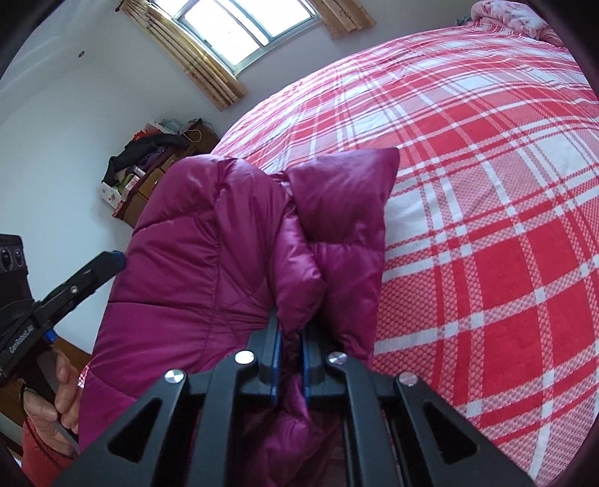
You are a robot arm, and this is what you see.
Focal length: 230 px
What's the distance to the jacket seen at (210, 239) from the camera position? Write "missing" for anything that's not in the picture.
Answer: Approximately 12.7 cm.
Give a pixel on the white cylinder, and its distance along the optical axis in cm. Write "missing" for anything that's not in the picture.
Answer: missing
